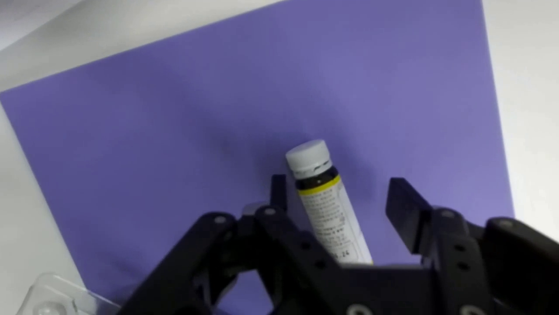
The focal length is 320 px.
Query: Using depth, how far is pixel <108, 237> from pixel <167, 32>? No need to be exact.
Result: 5 inches
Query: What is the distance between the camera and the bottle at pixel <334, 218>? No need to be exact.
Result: 6 inches
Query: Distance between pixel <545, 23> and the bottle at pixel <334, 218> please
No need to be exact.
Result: 6 inches
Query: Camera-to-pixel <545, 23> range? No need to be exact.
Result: 6 inches
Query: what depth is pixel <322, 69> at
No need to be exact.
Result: 7 inches
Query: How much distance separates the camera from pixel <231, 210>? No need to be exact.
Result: 7 inches
